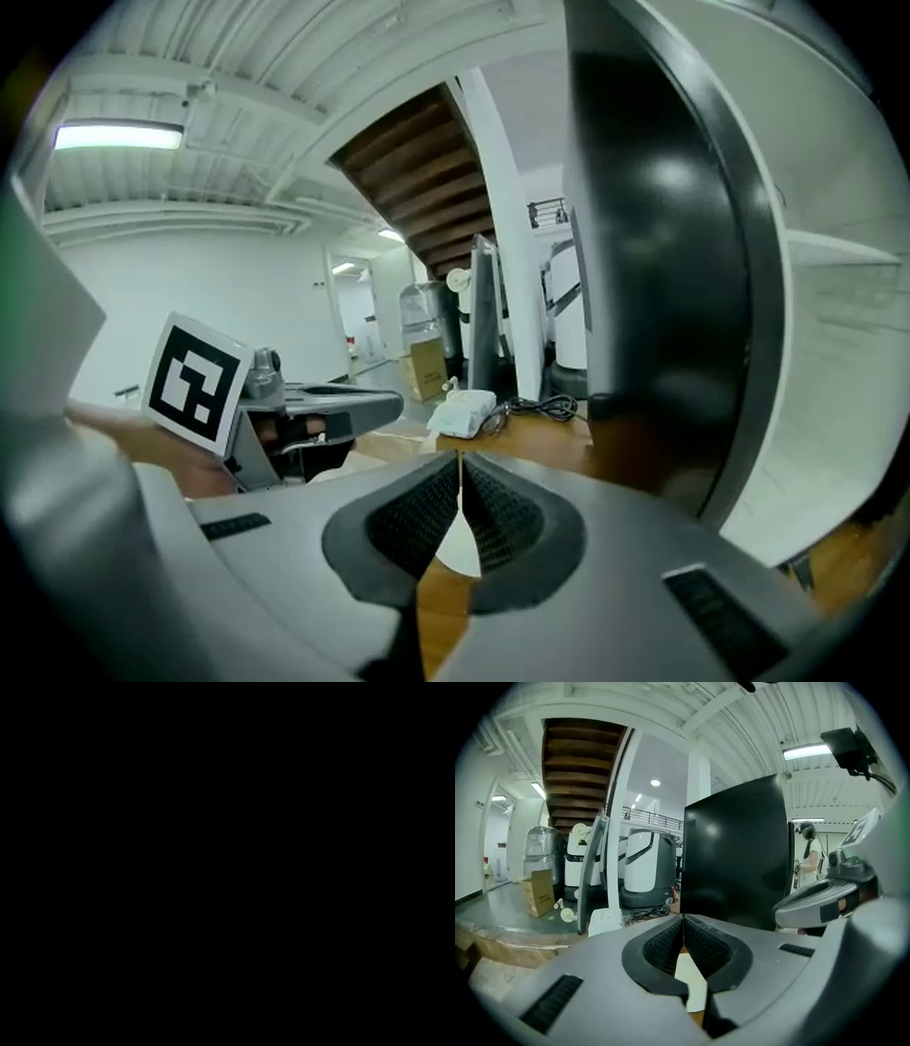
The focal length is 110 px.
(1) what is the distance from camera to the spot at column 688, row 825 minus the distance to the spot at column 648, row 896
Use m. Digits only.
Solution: -1.03
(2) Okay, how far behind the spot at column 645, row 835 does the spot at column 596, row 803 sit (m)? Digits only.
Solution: 0.60
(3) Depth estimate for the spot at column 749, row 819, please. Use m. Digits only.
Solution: 0.30
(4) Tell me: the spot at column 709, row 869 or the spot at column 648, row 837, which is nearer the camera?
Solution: spot at column 709, row 869
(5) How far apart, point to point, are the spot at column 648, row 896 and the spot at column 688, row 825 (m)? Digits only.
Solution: 1.34
